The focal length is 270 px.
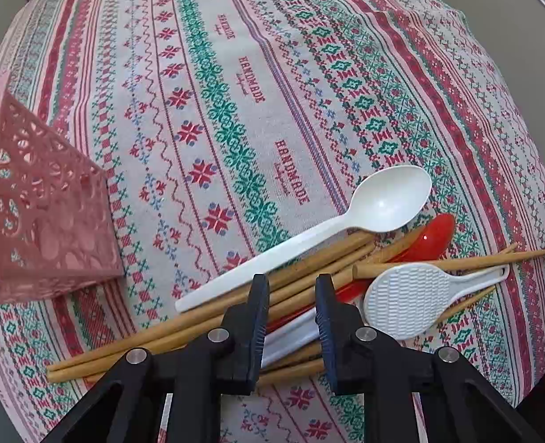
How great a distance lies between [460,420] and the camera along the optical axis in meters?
0.04

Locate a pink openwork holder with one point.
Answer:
(13, 203)

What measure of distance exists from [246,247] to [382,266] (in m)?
0.08

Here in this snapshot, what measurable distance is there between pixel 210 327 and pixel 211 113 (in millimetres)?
128

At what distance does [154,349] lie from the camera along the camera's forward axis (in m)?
0.13

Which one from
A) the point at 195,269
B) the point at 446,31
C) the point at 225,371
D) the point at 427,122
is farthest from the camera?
the point at 446,31

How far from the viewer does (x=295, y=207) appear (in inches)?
6.09

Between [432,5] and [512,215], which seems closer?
[512,215]

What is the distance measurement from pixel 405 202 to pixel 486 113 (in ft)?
0.50

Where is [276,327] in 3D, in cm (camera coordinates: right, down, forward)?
(0.1, 5.7, 14.0)

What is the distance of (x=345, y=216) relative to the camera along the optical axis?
147mm

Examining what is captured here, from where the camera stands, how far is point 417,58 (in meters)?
0.18

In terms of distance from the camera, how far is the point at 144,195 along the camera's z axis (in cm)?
15.0

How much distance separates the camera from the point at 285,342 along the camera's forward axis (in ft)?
0.45

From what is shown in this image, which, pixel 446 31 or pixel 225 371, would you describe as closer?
pixel 225 371

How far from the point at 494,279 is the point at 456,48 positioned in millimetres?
231

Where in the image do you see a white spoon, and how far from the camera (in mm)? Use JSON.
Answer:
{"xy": [346, 220], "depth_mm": 146}

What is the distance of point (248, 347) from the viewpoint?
0.260ft

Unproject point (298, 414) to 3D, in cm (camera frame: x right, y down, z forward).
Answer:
(1.3, 11.7, 13.4)
